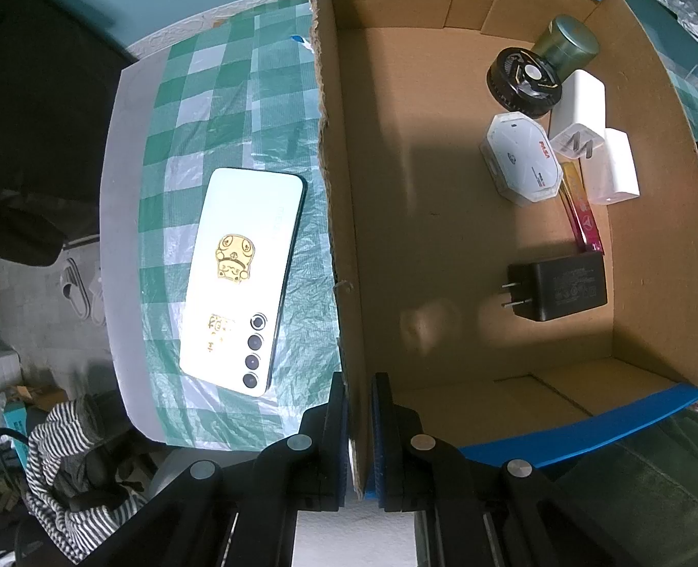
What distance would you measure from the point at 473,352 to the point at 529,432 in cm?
8.4

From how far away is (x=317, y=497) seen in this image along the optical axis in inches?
2.49

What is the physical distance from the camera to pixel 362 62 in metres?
0.198

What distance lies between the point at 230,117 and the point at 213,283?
0.129 m

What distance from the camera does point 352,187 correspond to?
7.94 inches

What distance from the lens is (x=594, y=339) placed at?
19.3 cm

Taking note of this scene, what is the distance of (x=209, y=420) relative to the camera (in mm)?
216

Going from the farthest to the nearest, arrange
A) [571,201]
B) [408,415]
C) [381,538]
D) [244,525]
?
1. [381,538]
2. [571,201]
3. [408,415]
4. [244,525]

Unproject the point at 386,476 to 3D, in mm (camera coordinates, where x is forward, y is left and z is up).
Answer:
(68, -9, -48)

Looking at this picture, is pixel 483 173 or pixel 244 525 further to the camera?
pixel 483 173

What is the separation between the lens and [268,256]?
0.676 feet

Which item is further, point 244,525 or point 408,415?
point 408,415

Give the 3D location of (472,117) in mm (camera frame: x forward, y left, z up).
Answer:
(195, -90, 123)

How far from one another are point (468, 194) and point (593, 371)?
0.159 metres

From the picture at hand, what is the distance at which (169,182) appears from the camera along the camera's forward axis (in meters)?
0.212

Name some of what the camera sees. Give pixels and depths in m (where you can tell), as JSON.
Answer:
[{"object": "white hexagonal case", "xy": [520, 157], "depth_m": 0.174}, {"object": "pink sachet", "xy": [584, 216], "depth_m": 0.184}, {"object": "black round fan-like disc", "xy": [523, 82], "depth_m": 0.166}, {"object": "open cardboard box", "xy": [331, 159]}, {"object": "green tin", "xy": [567, 44]}, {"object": "white phone", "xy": [241, 282], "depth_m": 0.208}]

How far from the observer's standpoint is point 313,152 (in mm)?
205

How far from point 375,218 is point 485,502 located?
0.173 m
